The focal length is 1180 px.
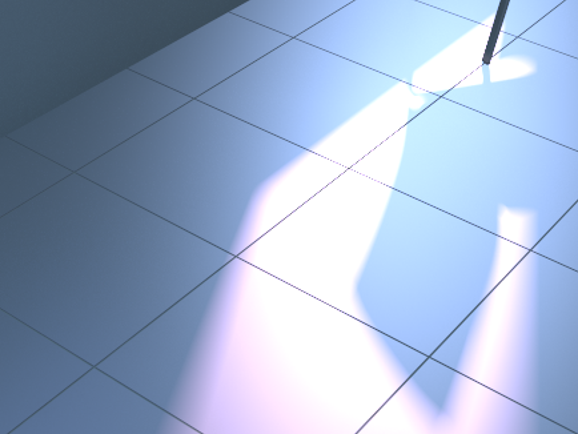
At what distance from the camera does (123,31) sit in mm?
2472

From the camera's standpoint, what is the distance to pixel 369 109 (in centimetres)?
246

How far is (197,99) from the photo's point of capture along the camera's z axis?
8.04 feet

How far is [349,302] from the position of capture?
6.45ft

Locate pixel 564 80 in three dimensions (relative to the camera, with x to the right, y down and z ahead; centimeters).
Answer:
(60, -30, 260)

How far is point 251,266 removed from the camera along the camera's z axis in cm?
203

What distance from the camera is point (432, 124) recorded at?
2.42 meters

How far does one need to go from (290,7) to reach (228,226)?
0.87m

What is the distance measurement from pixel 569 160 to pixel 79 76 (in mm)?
1003

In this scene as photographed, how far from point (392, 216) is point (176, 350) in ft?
1.73

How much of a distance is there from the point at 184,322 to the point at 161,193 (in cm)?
35

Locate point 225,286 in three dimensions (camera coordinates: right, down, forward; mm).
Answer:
(-106, 117, 1980)

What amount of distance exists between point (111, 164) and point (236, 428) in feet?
2.32

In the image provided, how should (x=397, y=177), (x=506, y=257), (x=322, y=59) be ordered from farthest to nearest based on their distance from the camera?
(x=322, y=59)
(x=397, y=177)
(x=506, y=257)

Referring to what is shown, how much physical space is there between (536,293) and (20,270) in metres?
0.87

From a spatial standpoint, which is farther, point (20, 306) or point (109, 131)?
point (109, 131)

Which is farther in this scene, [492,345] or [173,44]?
[173,44]

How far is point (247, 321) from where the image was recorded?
1914mm

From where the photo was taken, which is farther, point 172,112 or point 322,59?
point 322,59

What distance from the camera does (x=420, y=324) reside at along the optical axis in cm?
193

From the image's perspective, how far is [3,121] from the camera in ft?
7.48

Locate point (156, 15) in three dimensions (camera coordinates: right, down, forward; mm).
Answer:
(-287, -437, 2545)

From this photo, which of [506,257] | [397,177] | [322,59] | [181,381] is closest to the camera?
[181,381]
